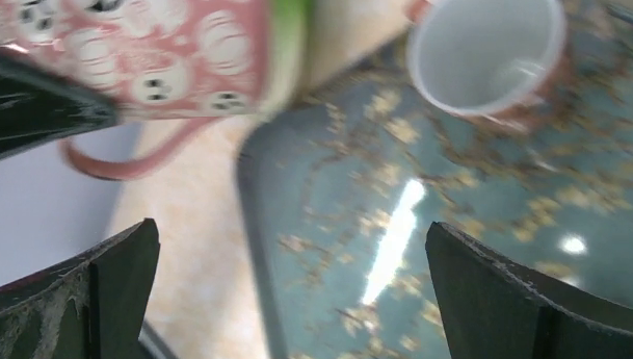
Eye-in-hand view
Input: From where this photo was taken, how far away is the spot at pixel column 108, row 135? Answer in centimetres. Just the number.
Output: 67
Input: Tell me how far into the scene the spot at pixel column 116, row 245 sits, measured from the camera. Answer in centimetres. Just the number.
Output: 11
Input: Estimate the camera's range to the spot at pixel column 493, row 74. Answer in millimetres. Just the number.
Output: 337
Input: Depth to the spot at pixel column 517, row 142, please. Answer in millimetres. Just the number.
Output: 326
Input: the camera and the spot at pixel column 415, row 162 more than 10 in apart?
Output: Yep.
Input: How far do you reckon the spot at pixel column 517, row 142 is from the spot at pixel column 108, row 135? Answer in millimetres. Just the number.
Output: 572
